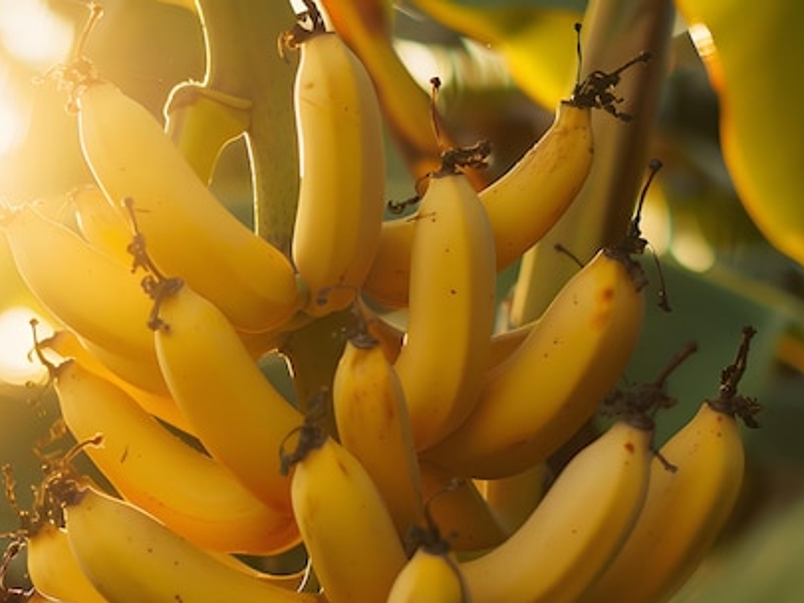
the banana at pixel column 652, row 542 depth from viewpoint (centimetres) ... 85.7
pixel column 86, row 371 depth estimate (centimetres) ... 90.4
the banana at pixel column 652, row 542 / pixel column 519, row 221 distance (centimetres) ... 14.0
deeper of the yellow banana skin at pixel column 336, row 173 and pixel column 614, row 50 ... pixel column 614, row 50
